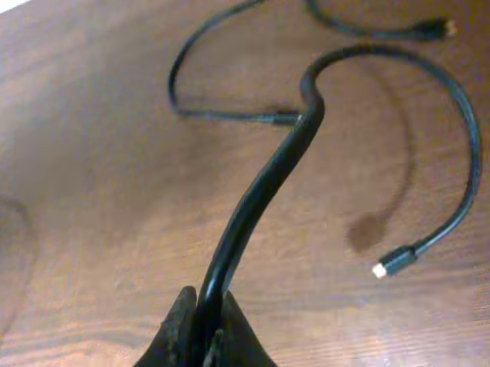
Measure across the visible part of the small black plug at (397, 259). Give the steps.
Real size ≈ 3.2 cm
Edge pixels: (374, 274), (414, 249)
Size in the image = √((414 − 374)² + (274 − 249)²) = 47 px
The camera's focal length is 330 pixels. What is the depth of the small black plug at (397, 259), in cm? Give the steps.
Depth = focal length × real size / size in the image = 330 × 3.2 / 47 = 22.5 cm
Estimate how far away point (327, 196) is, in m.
0.26
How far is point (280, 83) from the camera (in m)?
0.29
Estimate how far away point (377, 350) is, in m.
0.22
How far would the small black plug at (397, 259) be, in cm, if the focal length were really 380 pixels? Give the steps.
Depth = focal length × real size / size in the image = 380 × 3.2 / 47 = 25.9 cm
